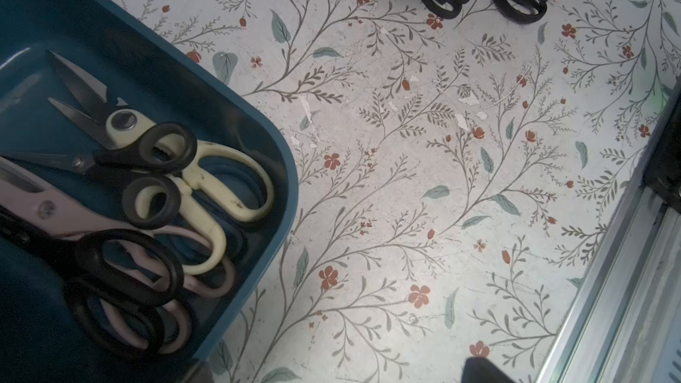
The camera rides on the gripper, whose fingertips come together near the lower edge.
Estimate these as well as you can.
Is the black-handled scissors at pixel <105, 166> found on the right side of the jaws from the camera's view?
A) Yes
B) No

B

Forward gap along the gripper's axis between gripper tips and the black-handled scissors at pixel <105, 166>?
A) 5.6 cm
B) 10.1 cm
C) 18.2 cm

B

